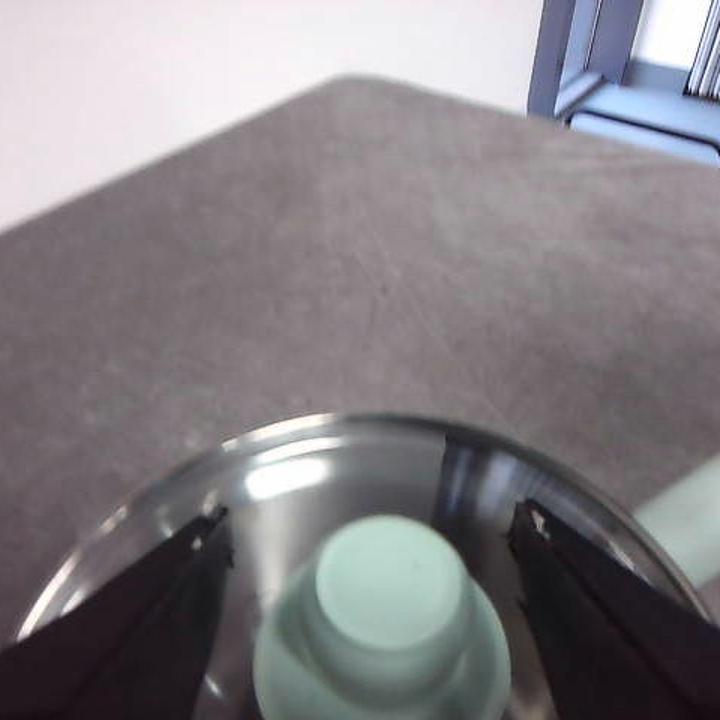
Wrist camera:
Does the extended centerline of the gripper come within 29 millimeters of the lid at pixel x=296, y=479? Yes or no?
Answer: no
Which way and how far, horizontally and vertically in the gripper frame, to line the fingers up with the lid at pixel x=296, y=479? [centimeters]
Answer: Go 2.4 centimeters left and 3.3 centimeters down.
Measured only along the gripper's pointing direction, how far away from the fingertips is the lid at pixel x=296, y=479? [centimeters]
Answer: 7.3 centimeters or so.
